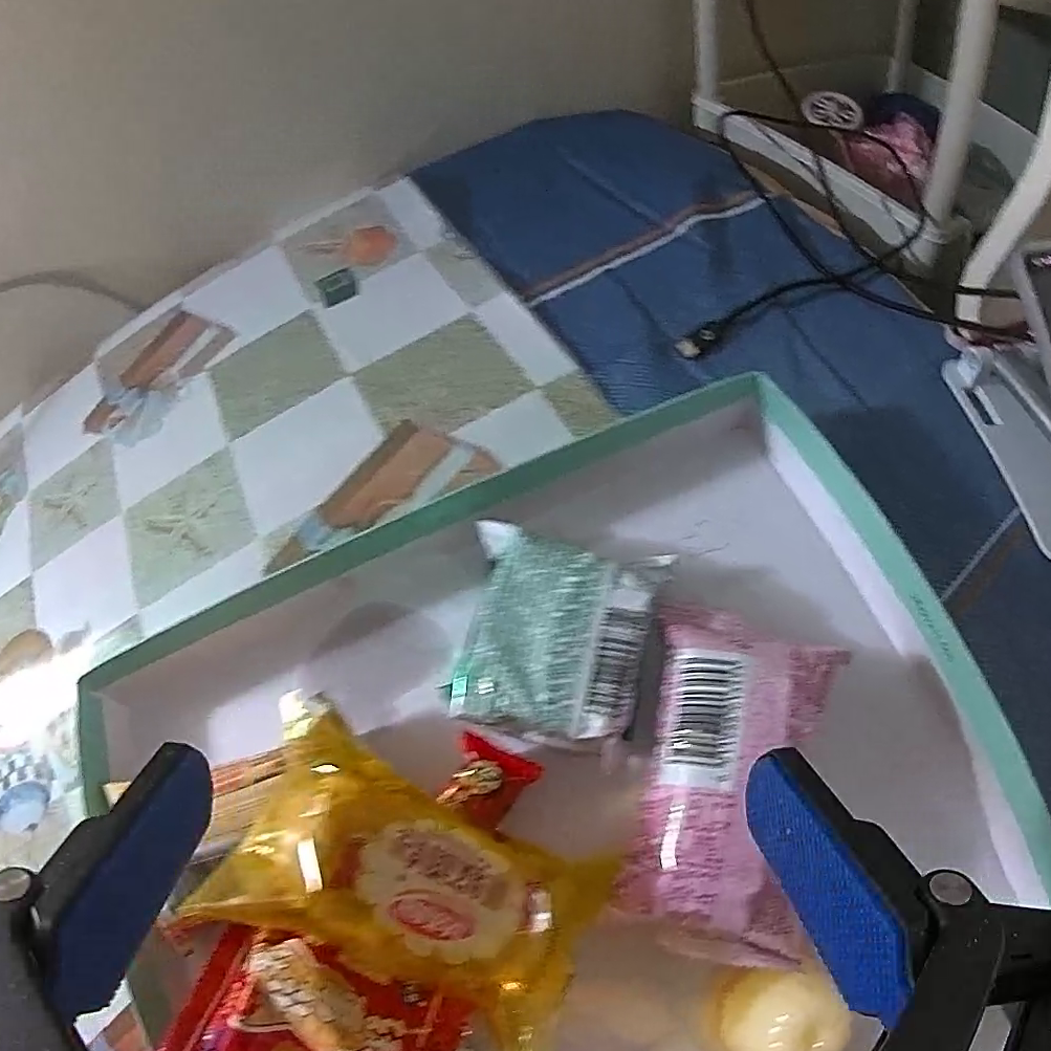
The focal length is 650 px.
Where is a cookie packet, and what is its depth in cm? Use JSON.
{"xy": [557, 636], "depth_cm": 19.2}
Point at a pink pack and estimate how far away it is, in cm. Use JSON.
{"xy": [744, 693], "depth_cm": 16.5}
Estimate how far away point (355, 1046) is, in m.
0.135
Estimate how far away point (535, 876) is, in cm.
14.8
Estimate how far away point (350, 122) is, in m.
0.337
